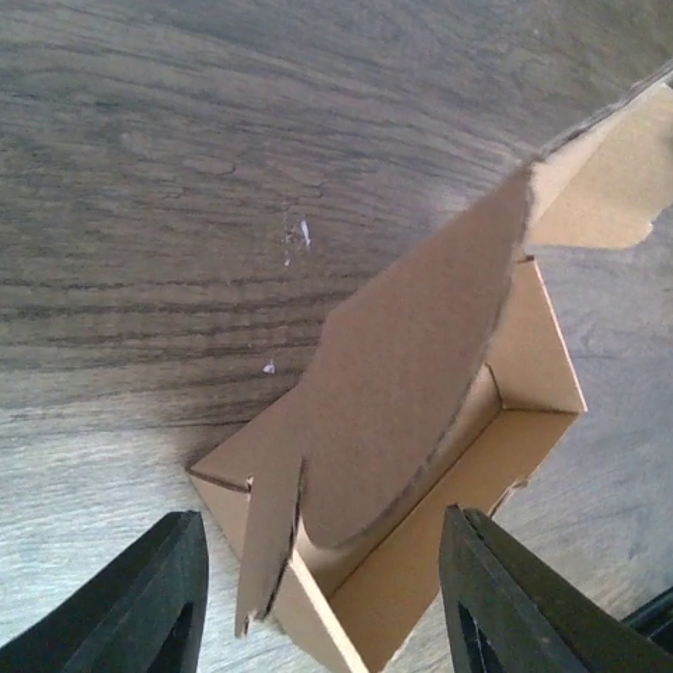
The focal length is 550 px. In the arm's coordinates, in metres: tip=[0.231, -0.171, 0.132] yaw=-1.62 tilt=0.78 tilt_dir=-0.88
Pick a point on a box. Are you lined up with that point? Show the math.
Box: at (351, 571)
Spot straight below the gripper: (116, 457)
Offset right in the image ~ 0.102 m
Offset up in the image ~ -0.061 m
Image right, in the arm's axes = (cos(yaw), sin(yaw)) = (cos(-1.62), sin(-1.62)) = (-0.049, -0.999)
Image up, in the arm's axes = (-sin(yaw), cos(yaw)) = (0.999, -0.049)
Move = offset right * image right + offset up * image up = 0.102 * (-0.049, -0.999) + (-0.061) * (0.999, -0.049) = (-0.066, -0.099) m
Target = tip + move = (0.231, -0.171) + (-0.066, -0.099) = (0.165, -0.270) m
Length of the move = sqrt((-0.066)**2 + (-0.099)**2) = 0.119 m
Lined up (within 0.02 m)? 0.119 >= 0.02, so no
